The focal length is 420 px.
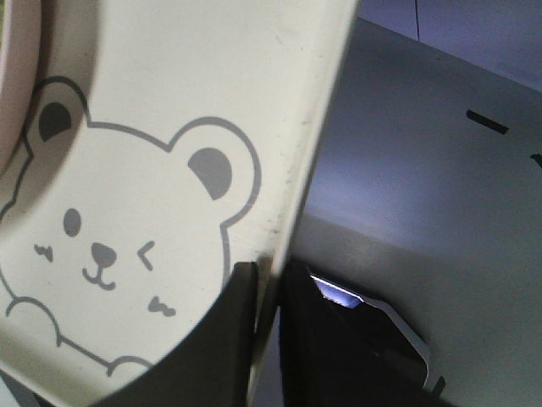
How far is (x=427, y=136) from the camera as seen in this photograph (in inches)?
37.63

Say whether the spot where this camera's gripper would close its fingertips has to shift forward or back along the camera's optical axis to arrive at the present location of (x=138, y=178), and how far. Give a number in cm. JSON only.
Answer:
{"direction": "forward", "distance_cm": 2.4}

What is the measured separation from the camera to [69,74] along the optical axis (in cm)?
15.2

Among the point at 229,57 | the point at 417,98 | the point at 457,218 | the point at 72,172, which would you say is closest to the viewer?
the point at 229,57

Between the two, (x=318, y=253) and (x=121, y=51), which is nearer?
(x=121, y=51)

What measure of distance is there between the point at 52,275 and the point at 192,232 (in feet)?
0.224

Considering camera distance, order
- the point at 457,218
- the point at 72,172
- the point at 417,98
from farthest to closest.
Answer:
the point at 457,218 → the point at 417,98 → the point at 72,172

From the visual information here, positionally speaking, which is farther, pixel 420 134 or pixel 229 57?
pixel 420 134

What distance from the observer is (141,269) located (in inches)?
5.76

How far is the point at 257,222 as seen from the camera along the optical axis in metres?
0.128

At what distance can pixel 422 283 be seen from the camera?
3.405ft

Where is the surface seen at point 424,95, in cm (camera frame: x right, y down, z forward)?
(32.1, -20.3, 88.5)

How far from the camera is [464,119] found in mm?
939

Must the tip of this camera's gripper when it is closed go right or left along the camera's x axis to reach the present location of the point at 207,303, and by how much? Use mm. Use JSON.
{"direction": "left", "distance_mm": 21}

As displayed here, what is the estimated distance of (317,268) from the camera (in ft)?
3.555

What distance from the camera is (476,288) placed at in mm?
1023

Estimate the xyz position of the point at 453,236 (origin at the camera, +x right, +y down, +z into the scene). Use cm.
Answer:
(43.5, 10.5, 101.0)

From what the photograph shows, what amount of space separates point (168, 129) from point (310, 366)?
94 millimetres

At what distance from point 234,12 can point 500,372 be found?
117.6 cm

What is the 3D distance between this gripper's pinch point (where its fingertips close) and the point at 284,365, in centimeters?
2.4

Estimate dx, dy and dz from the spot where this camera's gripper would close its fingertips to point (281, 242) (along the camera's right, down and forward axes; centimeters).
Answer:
(0.3, -1.5, 0.2)

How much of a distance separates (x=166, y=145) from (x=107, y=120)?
26mm

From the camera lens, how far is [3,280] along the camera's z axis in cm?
17.5

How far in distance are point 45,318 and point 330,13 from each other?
0.505 ft

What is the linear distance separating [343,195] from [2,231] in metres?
0.904

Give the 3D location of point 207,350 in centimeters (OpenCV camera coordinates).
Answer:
(-1.1, 2.8, 7.4)
